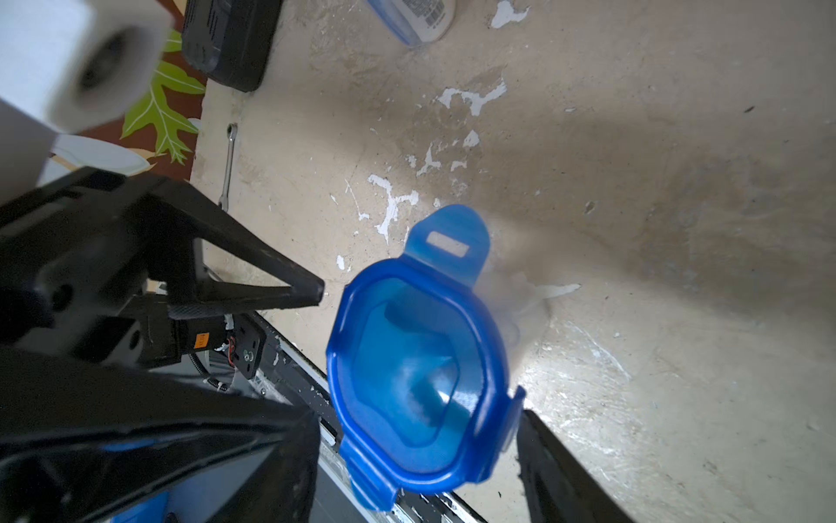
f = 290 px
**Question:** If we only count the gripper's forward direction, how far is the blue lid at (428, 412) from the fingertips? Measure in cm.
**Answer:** 1.4 cm from the fingertips.

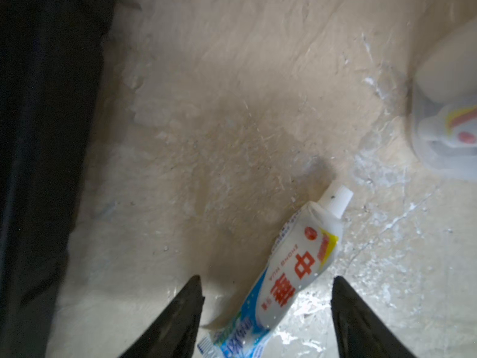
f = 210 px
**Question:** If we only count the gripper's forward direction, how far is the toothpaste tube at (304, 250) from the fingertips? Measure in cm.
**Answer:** 0.7 cm from the fingertips.

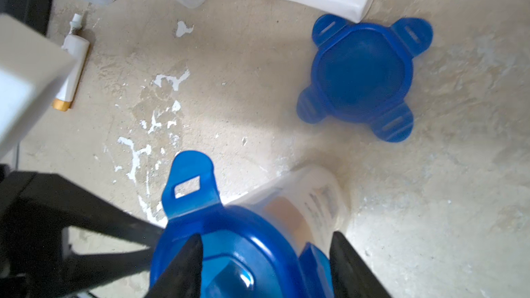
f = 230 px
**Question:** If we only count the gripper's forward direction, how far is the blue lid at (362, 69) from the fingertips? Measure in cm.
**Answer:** 14.4 cm from the fingertips.

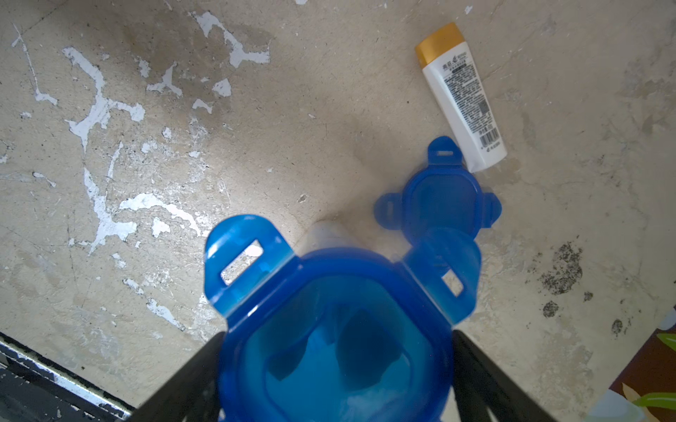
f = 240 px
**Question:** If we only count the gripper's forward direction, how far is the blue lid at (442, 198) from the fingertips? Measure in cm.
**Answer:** 15.0 cm from the fingertips.

